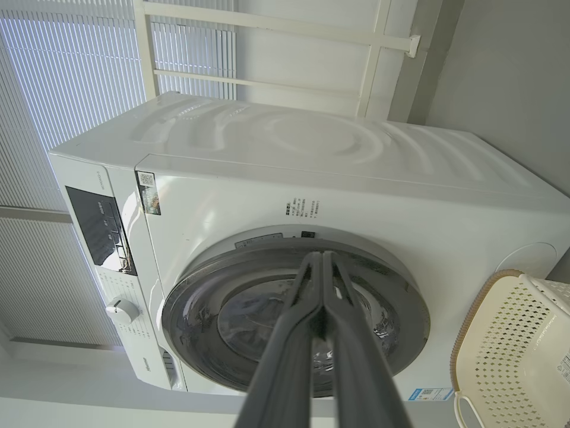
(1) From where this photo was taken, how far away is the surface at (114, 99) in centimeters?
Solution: 135.9 centimetres
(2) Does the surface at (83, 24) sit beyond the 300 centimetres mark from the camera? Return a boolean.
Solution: false
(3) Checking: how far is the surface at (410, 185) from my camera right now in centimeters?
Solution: 43.3 centimetres
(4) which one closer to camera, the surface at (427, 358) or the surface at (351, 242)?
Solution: the surface at (351, 242)
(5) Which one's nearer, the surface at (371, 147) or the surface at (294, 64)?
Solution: the surface at (371, 147)
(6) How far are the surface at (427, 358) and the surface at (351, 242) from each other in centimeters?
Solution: 35.6 centimetres
